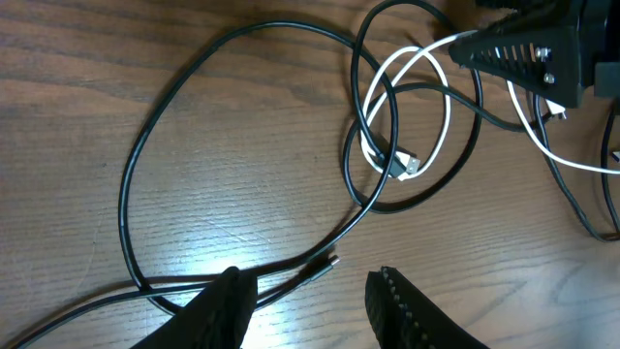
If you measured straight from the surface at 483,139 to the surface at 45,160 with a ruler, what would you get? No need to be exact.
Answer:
around 304 mm
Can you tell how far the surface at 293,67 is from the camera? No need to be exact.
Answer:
around 200 mm
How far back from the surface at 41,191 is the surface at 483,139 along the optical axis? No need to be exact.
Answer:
around 96 mm
